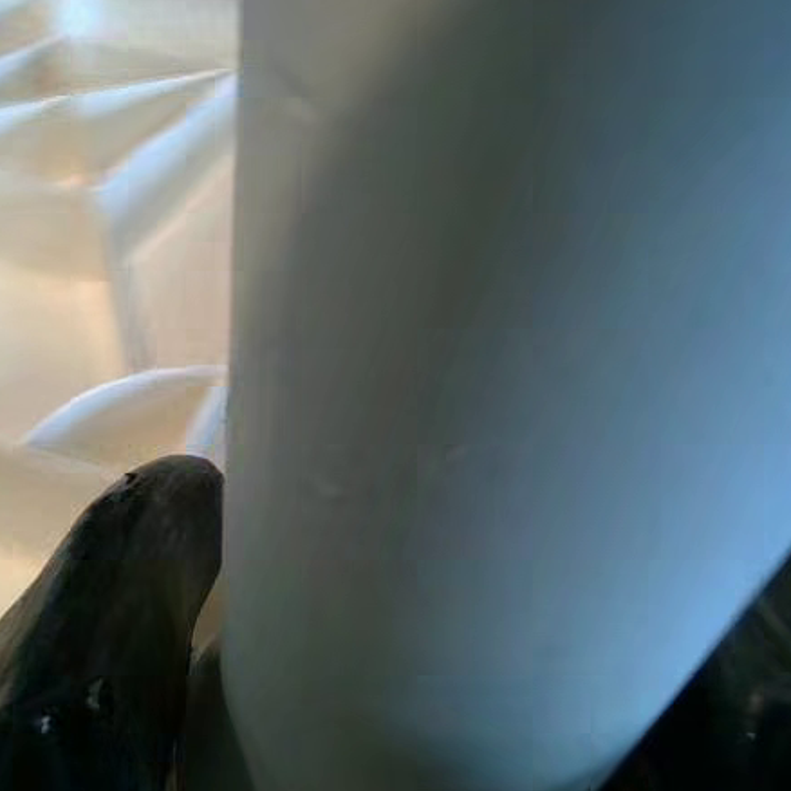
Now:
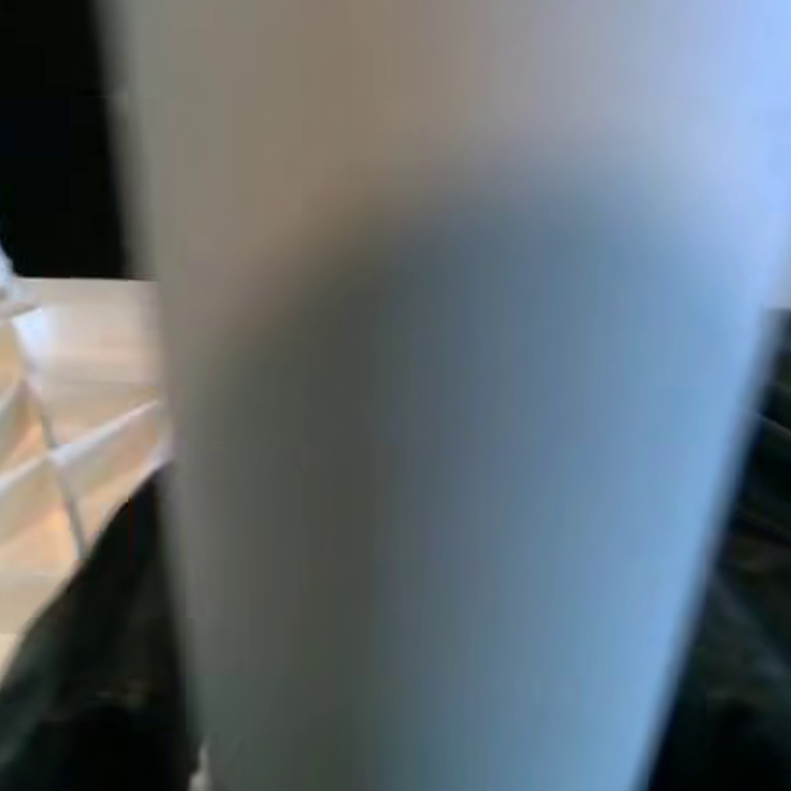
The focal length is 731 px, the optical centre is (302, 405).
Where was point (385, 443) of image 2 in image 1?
out of view
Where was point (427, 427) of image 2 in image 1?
out of view
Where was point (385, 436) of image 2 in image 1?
out of view
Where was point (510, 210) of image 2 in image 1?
out of view
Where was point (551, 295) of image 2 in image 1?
out of view
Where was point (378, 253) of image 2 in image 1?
out of view
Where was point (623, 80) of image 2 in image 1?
out of view
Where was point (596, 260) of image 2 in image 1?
out of view
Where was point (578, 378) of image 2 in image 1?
out of view
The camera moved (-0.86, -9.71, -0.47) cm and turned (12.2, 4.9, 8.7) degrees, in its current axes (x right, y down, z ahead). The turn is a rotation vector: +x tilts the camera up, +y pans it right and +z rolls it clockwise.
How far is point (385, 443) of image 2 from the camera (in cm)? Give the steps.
Same point in image 1: out of view, so can't triangulate
Depth by eye ~ 5.8 cm
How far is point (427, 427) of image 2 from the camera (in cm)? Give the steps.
Same point in image 1: out of view, so can't triangulate
Depth by eye ~ 5.7 cm
